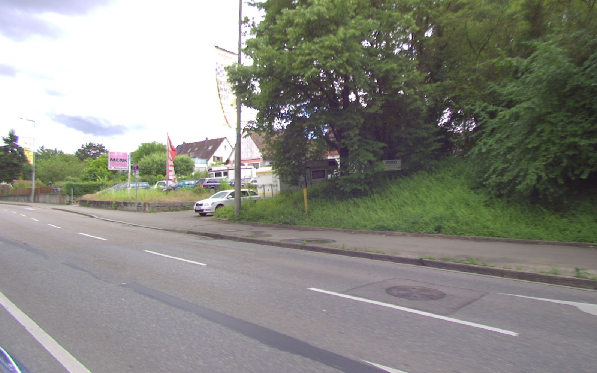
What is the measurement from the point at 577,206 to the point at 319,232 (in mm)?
8018

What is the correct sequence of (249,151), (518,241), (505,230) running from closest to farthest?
(518,241), (505,230), (249,151)

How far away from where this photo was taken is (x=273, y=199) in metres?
22.0

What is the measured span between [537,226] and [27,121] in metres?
61.8

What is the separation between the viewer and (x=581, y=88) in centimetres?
1040

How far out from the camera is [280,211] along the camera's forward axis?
1674 cm

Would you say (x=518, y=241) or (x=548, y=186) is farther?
(x=548, y=186)

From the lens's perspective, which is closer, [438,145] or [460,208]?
[460,208]

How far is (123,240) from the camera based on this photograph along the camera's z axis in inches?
462

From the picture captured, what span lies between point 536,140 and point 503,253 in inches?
179

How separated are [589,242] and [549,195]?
6.86 ft

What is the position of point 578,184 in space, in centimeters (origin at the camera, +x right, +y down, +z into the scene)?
(946, -5, 1224)

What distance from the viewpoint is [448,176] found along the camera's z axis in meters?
15.4

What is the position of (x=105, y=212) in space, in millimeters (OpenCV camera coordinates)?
(-13609, 1822, 27069)

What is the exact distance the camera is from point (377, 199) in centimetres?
1511

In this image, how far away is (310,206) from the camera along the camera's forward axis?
1655 cm

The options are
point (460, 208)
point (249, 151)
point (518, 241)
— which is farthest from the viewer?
point (249, 151)

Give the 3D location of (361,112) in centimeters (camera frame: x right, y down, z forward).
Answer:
(255, -290, 1486)

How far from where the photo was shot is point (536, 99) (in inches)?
432

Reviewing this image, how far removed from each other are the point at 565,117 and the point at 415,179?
7.19 m

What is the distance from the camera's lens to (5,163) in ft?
241

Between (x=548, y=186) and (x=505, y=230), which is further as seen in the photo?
(x=548, y=186)

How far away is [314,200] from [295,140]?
138 inches
